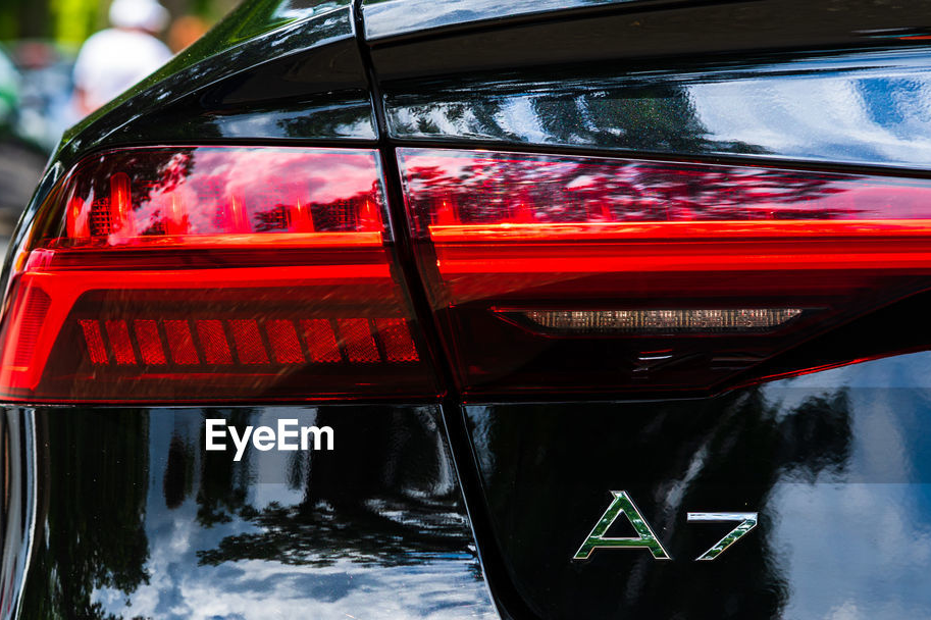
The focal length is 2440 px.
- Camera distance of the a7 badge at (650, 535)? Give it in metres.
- 1.247 metres.
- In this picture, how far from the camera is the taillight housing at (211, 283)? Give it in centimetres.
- 126.9 centimetres.
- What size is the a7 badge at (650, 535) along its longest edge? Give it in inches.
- 3.4 inches.
